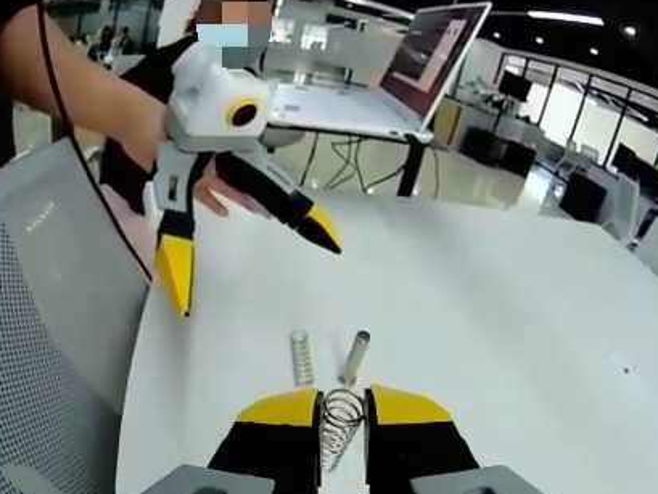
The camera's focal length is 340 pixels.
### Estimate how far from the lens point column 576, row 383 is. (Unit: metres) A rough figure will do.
Approximately 0.31 metres

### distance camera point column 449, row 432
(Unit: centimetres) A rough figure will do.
Approximately 8 centimetres

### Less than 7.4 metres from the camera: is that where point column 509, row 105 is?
Yes

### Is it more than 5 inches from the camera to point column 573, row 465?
Yes

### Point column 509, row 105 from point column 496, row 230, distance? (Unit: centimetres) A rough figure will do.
Approximately 515 centimetres

